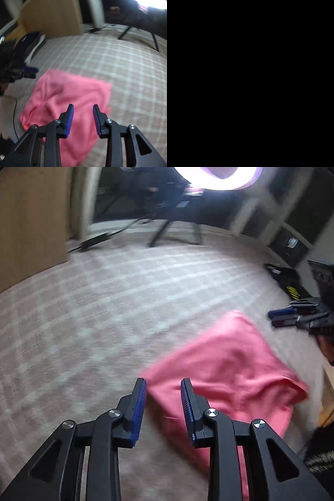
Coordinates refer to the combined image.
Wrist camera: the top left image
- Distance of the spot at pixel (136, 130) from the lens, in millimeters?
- Estimated at 54 millimeters.
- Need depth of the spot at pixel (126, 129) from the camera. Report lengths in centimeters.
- The depth is 6.2 centimeters.
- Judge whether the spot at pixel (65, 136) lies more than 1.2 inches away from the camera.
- Yes.
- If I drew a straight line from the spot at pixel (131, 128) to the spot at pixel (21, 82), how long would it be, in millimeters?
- Looks like 438 millimeters.
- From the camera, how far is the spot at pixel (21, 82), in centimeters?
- Maybe 30.8 centimeters.
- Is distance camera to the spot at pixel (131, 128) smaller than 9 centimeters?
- Yes.
